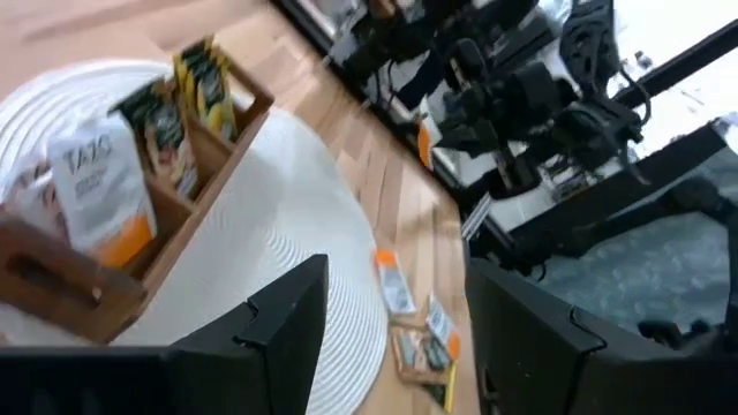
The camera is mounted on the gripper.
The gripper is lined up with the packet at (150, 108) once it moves 16 cm to the left and 3 cm up.
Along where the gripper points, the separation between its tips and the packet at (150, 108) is 16 cm.
